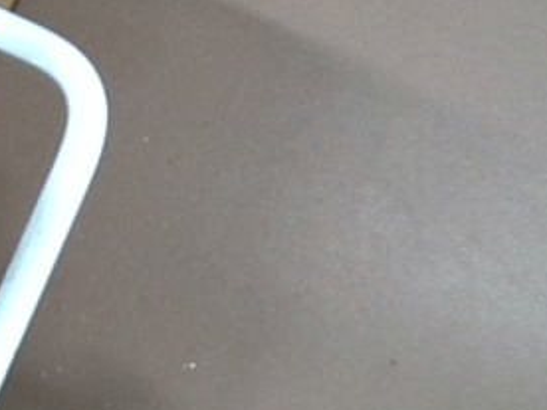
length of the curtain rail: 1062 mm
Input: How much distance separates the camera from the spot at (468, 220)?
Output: It's 30.3 centimetres away.
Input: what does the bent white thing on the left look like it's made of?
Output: it looks like smooth metal or plastic, but it's hard to tell which.
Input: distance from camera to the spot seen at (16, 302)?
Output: Roughly 13.2 centimetres from the viewpoint.
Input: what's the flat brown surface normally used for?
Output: it looks like a floor or a tabletop, so it'd be for walking on or putting things on, but i can't tell which.
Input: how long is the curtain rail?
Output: the curtain rail is 1062 mm long.
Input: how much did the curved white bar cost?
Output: i can't tell what it cost from a photo.
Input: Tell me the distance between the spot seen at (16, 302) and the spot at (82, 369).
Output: 15.4 centimetres
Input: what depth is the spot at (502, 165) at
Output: The camera is 30.6 centimetres from the spot at (502, 165).
